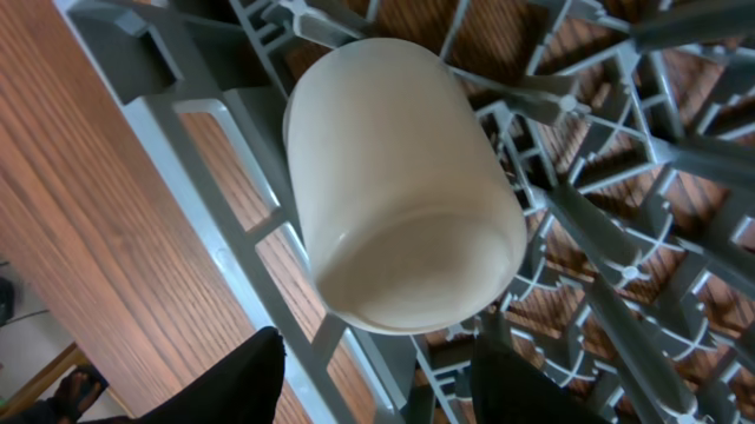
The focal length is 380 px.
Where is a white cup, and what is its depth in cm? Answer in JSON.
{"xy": [413, 218], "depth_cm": 9.5}
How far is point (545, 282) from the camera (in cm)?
17.6
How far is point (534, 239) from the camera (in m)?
0.18
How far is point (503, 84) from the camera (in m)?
0.18
